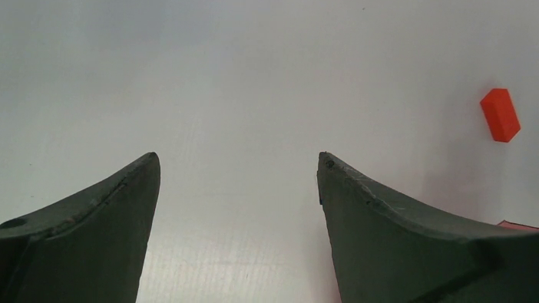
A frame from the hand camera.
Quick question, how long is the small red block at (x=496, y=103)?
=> 2.2 inches
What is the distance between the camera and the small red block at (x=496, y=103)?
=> 12.4 inches
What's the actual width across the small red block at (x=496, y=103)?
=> 1.1 inches
